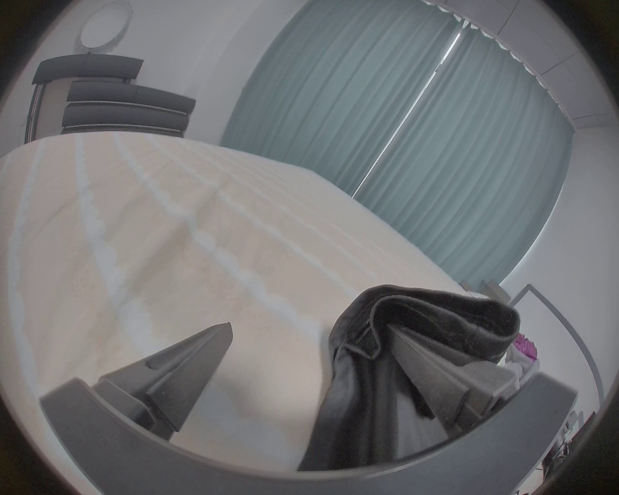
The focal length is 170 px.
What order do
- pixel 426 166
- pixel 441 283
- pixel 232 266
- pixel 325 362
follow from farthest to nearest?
1. pixel 426 166
2. pixel 441 283
3. pixel 232 266
4. pixel 325 362

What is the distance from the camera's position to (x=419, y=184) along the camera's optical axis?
3.674ft

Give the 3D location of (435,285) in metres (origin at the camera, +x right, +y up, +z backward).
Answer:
(0.411, -0.122, -0.456)

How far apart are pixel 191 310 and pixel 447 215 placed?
5.256 ft

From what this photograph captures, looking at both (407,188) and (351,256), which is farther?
(407,188)

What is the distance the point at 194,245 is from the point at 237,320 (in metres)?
0.067

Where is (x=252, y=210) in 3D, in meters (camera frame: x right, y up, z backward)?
(-0.071, 0.048, -0.205)

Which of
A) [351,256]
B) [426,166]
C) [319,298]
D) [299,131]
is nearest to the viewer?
[319,298]

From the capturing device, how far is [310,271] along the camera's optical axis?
0.167 meters

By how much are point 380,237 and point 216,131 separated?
80.22 inches

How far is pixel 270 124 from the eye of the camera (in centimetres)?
136.5

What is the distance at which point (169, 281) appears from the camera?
81 mm

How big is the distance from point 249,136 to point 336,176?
1.028 metres

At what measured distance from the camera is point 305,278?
0.505ft

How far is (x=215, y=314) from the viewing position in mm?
85

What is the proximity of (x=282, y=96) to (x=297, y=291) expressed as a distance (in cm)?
184.1

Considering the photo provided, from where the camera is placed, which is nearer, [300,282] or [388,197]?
[300,282]

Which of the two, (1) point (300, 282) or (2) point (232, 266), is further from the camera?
(1) point (300, 282)

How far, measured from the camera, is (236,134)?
1.525 meters

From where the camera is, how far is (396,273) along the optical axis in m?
0.314

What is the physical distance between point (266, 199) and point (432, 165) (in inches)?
55.27

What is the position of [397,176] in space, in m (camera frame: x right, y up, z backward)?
(0.695, 0.565, -1.165)

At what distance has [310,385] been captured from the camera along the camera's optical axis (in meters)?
0.078
